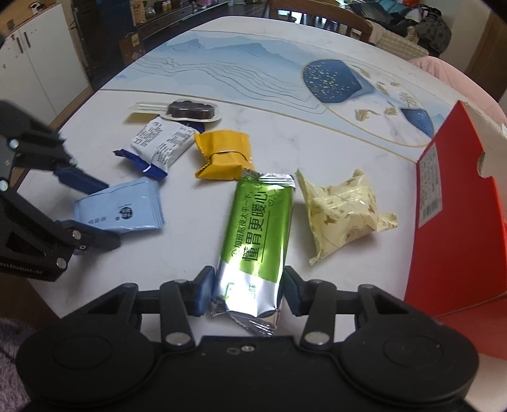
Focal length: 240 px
**To grasp the green packet located at (254, 249), what opening width is needed? Roughly is fine. Don't use digits.**
Four centimetres.

**Say which is nearer to the lens: the yellow packet located at (226, 149) or the green packet located at (254, 249).**
The green packet.

